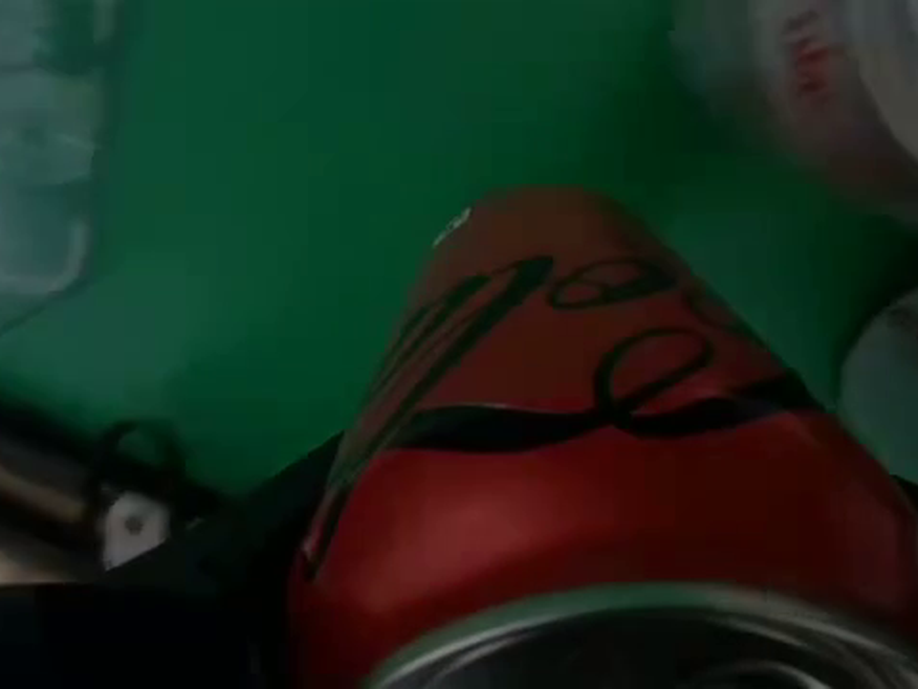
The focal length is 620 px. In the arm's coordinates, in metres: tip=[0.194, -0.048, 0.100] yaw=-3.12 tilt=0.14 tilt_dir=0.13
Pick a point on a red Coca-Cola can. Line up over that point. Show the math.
Red Coca-Cola can: at (586, 441)
Where the gripper would land: (571, 283)
Offset right in the picture ≈ 0.005 m
Offset up in the picture ≈ 0.028 m (measured parallel to the ground, though from here the point appears below the landing spot)
Picture right, in the arm's axes = (cos(yaw), sin(yaw)) = (cos(-3.12), sin(-3.12)) = (-1.000, -0.022)
Picture up, in the arm's axes = (-sin(yaw), cos(yaw)) = (0.022, -1.000)
Move = offset right · picture right + offset up · picture up = 0.005 · (-1.000, -0.022) + 0.028 · (0.022, -1.000) = (-0.004, -0.028) m
Goal = tip + move = (0.194, -0.048) + (-0.004, -0.028) = (0.190, -0.076) m
Distance to move = √((-0.004)² + (-0.028)²) = 0.028 m
Lined up before the move (within 0.02 m)? 0.028 ≥ 0.02, so no
